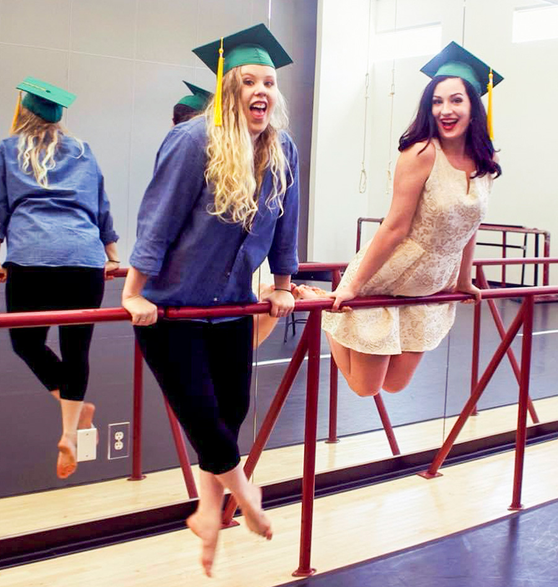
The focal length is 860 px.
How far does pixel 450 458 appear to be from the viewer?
3859mm

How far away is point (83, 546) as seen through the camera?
271 cm

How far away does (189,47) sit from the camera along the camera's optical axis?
343cm

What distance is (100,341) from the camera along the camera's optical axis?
8.72 ft

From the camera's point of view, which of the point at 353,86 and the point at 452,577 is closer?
the point at 452,577

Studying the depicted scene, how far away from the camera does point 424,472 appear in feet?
12.0

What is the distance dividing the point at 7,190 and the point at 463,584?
1875 mm

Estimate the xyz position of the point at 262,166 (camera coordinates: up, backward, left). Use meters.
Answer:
(0.32, -2.15, 0.04)

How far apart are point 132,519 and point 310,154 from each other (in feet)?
6.32

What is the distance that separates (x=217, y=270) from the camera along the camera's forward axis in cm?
215

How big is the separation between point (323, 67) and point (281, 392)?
180cm

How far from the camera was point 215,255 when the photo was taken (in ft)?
6.89

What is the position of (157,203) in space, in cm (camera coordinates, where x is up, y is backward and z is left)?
(21, -204, 29)

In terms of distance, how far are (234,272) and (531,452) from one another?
2.43 m

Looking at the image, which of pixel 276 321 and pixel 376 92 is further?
pixel 376 92

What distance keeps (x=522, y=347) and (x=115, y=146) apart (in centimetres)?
174

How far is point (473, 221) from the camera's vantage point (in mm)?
2811

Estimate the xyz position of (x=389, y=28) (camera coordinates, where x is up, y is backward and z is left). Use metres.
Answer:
(1.30, -4.23, -0.54)

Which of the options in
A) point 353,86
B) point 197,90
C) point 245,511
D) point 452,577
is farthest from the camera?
point 353,86

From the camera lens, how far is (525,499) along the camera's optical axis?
342cm

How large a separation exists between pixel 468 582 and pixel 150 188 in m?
1.54

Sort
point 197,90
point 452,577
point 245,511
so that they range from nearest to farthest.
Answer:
point 245,511
point 452,577
point 197,90

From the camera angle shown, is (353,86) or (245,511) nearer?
(245,511)
